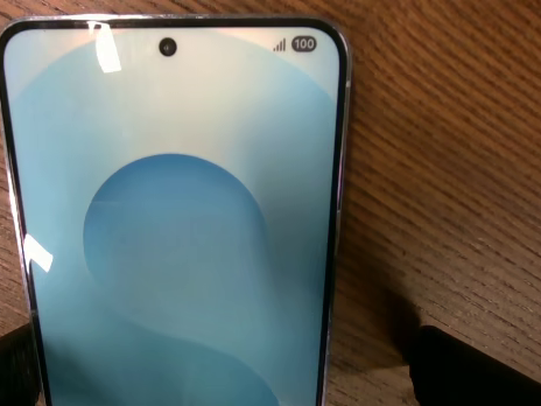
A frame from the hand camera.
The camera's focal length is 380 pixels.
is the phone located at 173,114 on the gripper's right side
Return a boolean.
False

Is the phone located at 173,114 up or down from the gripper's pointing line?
Up.

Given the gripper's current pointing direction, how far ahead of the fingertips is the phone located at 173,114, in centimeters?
Approx. 0.8 centimeters.

